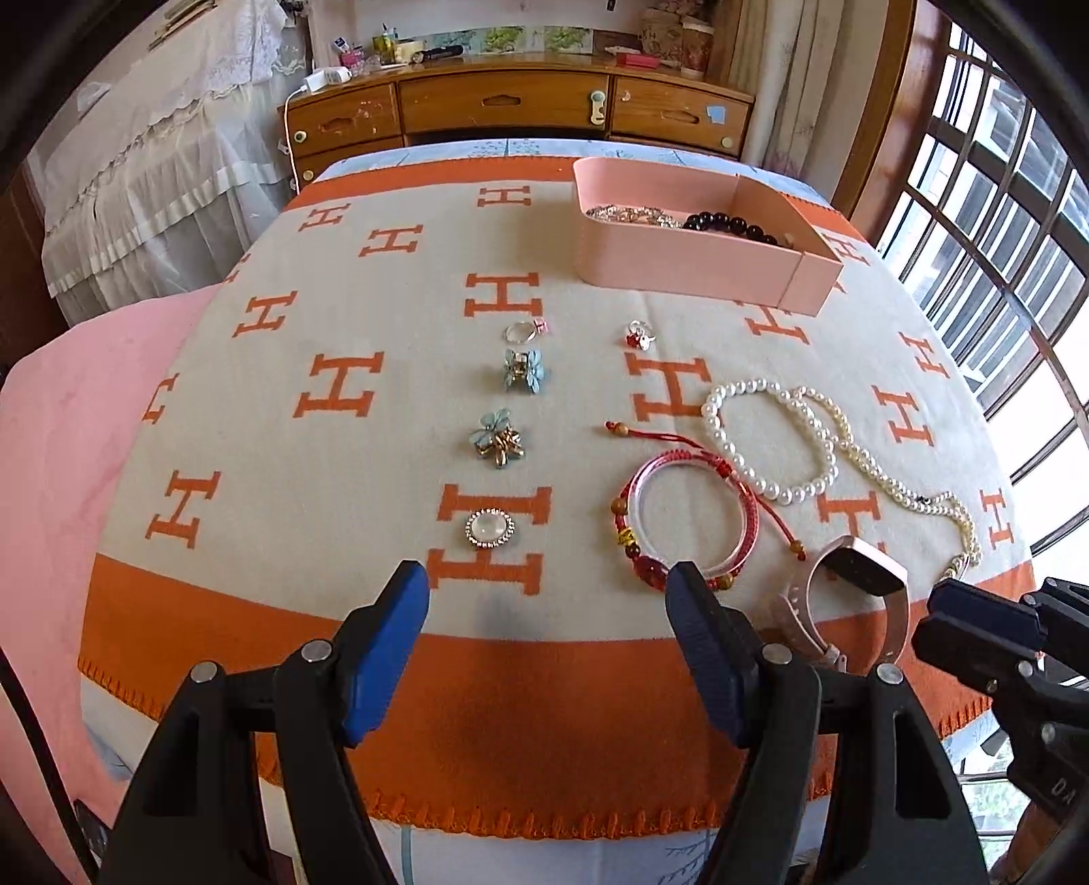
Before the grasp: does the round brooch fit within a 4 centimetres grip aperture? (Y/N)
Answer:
Y
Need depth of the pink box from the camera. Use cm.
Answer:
21.8
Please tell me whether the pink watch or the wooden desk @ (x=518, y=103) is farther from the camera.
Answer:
wooden desk
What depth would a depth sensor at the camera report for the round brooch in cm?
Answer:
16.3
